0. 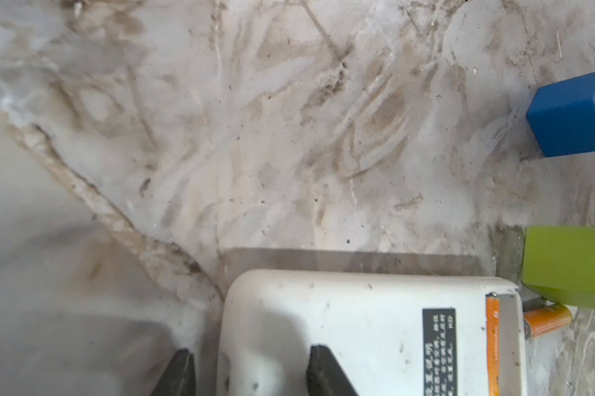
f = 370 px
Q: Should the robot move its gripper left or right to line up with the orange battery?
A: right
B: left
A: A: right
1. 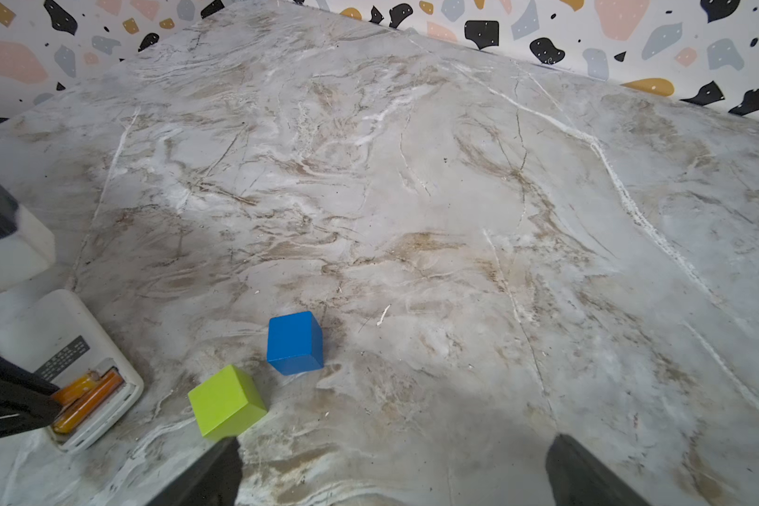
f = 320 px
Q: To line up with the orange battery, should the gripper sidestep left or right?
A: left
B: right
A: A: left
